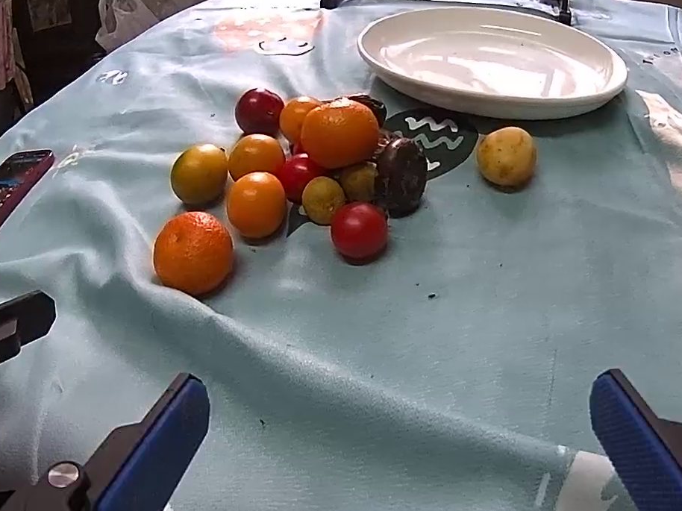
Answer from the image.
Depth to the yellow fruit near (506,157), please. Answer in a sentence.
The distance from the camera to the yellow fruit near (506,157) is 274 mm.
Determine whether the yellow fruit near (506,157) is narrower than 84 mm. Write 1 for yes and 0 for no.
1
